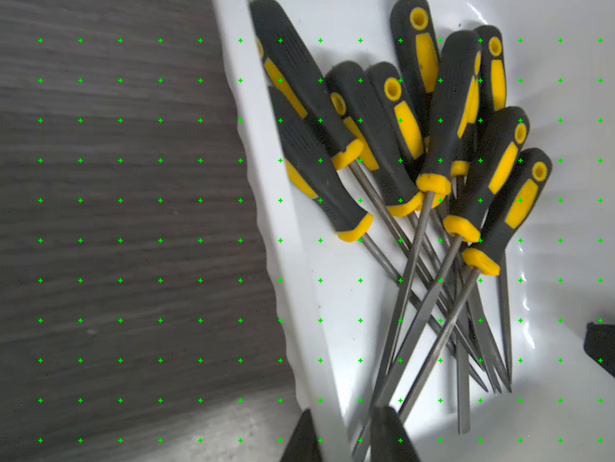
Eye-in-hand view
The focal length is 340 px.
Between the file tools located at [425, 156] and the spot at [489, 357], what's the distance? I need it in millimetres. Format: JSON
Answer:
{"estimate_mm": 98}
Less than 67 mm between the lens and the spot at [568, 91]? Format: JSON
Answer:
{"estimate": false}
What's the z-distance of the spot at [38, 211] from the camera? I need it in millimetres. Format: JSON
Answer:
{"estimate_mm": 107}
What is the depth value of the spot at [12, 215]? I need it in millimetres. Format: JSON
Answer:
{"estimate_mm": 105}
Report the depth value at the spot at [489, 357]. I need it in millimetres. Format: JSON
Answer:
{"estimate_mm": 154}
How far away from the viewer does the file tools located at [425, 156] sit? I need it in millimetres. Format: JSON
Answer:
{"estimate_mm": 135}
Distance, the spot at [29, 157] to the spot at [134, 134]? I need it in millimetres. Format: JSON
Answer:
{"estimate_mm": 28}
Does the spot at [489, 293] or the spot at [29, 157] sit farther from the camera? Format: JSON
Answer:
{"estimate": "spot at [489, 293]"}
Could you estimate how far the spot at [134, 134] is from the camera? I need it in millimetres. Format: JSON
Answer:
{"estimate_mm": 116}
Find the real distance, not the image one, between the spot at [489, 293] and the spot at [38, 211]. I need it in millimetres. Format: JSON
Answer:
{"estimate_mm": 183}
